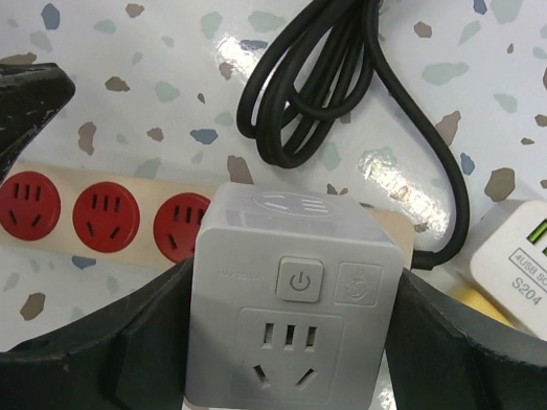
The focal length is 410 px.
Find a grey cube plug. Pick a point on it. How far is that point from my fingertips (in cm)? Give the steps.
Where the fingertips would meet: at (288, 269), depth ≈ 14.9 cm
Grey cube plug: at (300, 308), depth ≈ 11.6 cm
Ahead = object depth − fingertip depth = 11.6 − 14.9 = -3.3 cm
Right of the fingertips ≈ 0.4 cm
Down from the fingertips ≈ 0.7 cm
Distance = √(ahead² + right² + down²) = √((-3.3)² + 0.4² + 0.7²) = 3.4 cm
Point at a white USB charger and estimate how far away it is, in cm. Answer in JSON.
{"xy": [541, 266], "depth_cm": 18.7}
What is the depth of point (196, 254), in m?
0.113
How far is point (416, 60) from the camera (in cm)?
22.1
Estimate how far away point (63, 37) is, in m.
0.243
